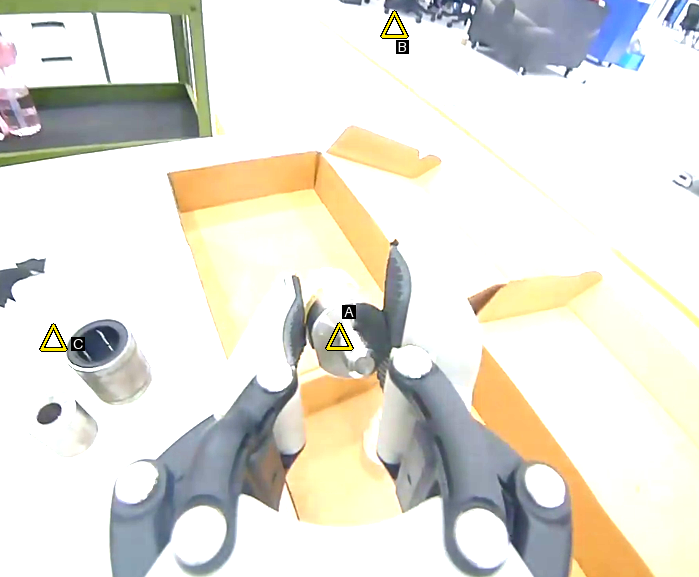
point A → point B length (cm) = 394.3
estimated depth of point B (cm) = 322.5
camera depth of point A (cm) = 11.4
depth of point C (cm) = 37.4
